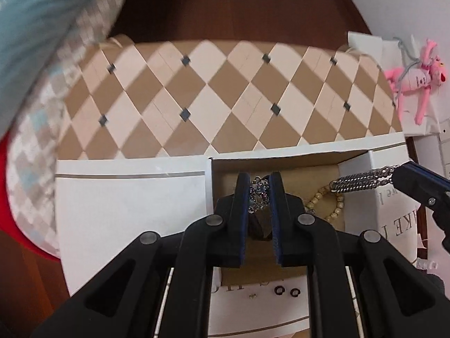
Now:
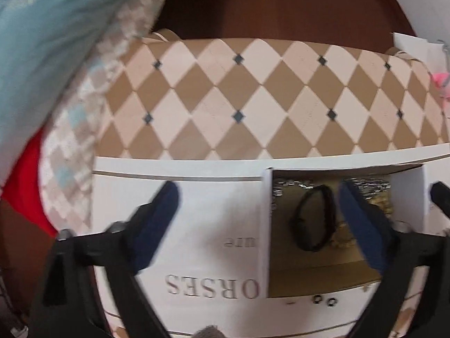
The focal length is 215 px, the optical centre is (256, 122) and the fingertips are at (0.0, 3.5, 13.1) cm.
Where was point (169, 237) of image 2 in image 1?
[126, 235]
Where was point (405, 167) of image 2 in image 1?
[349, 155]
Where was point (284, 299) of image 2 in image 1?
[244, 291]
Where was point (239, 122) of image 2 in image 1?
[186, 120]
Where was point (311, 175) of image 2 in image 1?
[254, 167]
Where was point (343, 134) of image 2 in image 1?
[288, 127]
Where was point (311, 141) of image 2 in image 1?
[255, 135]
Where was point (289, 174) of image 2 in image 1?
[232, 166]
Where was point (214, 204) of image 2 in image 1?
[164, 199]
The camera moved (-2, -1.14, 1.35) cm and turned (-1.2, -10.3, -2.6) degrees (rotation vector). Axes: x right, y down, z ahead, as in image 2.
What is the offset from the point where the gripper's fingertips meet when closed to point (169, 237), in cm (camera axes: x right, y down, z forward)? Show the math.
In image 1: (126, 235)
Lens distortion: too large to triangulate
Depth ~ 21.5 cm
Right of the camera ~ -10.5 cm
Down from the camera ~ 13.8 cm
From the fingertips = (right, down, depth) - fingertips = (-10.5, 13.8, 21.5) - (0.0, 3.5, 13.1) = (-10.5, 10.3, 8.4) cm
Between the fingers? no
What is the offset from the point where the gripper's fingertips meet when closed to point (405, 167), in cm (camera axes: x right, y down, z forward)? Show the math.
In image 1: (349, 155)
Lens distortion: too large to triangulate
Depth ~ 19.6 cm
Right of the camera ~ 16.7 cm
Down from the camera ~ 5.1 cm
From the fingertips = (right, down, depth) - fingertips = (16.7, 5.1, 19.6) - (0.0, 3.5, 13.1) = (16.7, 1.6, 6.5) cm
Between the fingers? no
